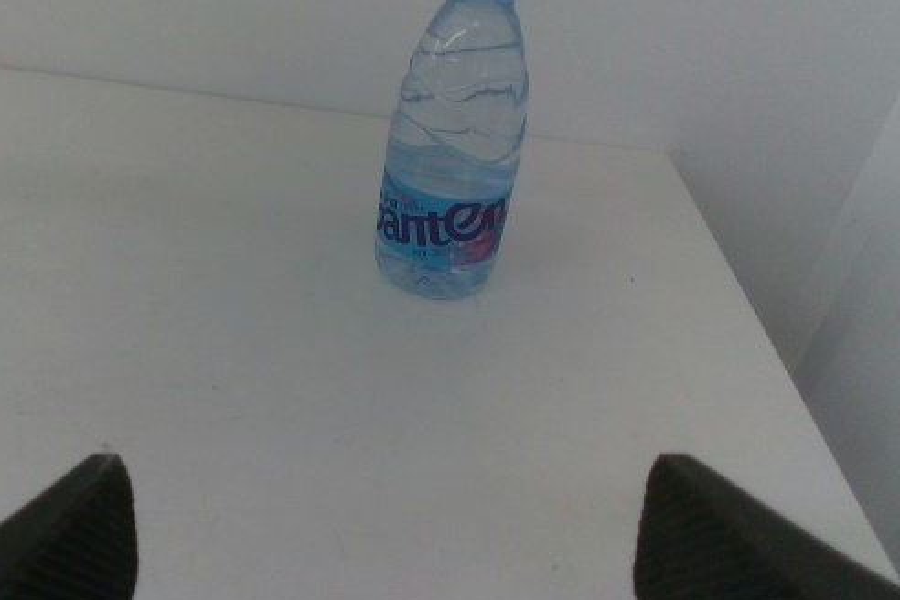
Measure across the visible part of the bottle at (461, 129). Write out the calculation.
Real size ≈ 6.1 cm
Edges: (393, 117), (519, 141)
Size in pixels = √((519 - 393)² + (141 - 117)²) = 128 px
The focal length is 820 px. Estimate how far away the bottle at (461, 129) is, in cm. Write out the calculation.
Depth = focal length · real size / size in pixels = 820 · 6.1 / 128 = 39.1 cm
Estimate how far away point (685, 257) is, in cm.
49.9
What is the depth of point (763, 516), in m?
0.10
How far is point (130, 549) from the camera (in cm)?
11.6
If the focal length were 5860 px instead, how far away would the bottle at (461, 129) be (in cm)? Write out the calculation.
Depth = focal length · real size / size in pixels = 5860 · 6.1 / 128 = 279.3 cm
